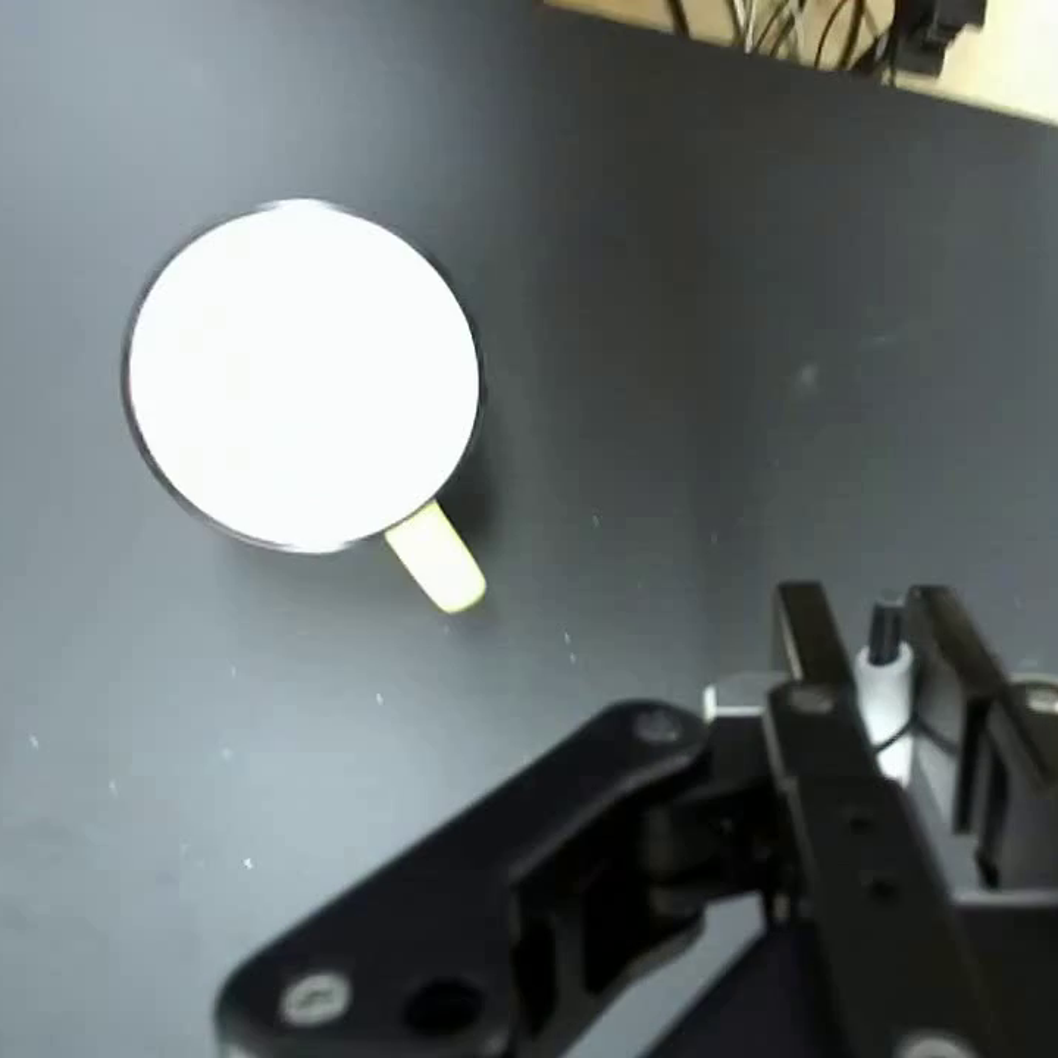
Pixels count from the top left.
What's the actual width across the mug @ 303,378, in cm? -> The mug @ 303,378: about 9.5 centimetres.
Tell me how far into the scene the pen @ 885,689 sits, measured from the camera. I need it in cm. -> It's 15.9 centimetres away.
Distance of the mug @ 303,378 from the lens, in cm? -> 30.2 centimetres from the camera.
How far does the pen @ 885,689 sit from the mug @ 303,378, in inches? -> About 8.2 inches, straight-line.
